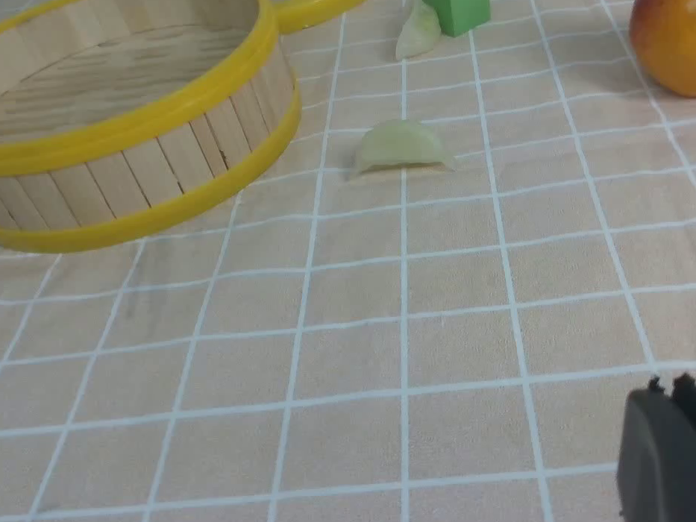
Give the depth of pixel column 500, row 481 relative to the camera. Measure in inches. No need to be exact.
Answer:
9 in
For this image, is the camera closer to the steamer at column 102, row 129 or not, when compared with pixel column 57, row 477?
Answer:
no
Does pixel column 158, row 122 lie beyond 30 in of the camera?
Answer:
no
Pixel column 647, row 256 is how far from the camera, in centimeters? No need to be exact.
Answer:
30 cm
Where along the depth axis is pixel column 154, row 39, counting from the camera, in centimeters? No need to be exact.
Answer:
51 cm
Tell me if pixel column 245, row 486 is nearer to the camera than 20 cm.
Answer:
no
